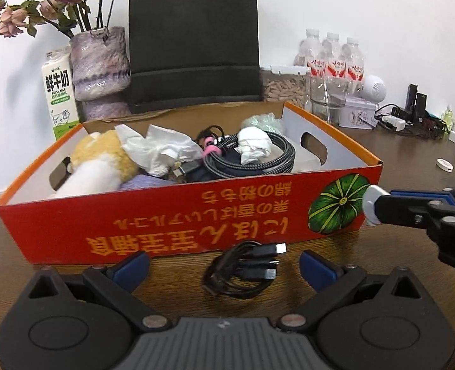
Which is nearer to the camera, would you say: the plush toy @ (100, 166) or the milk carton @ (59, 93)? The plush toy.
How far into the scene is the red cardboard box @ (170, 222), counting from the camera? 15.5 centimetres.
Next, the distance between the plush toy @ (100, 166) and the red cardboard box @ (170, 222). 10.7 centimetres.
nearer the camera? pixel (322, 239) or pixel (221, 96) Pixel (322, 239).
Find which of pixel (164, 104) and pixel (336, 156) lies farther from the camera. Pixel (164, 104).
Depth to pixel (420, 145), please. 42.1 centimetres.
Which one is closer up, pixel (401, 275) or pixel (179, 117)? Pixel (401, 275).
Between pixel (221, 96) and the milk carton @ (59, 93), what's the distance? 36.9 centimetres.
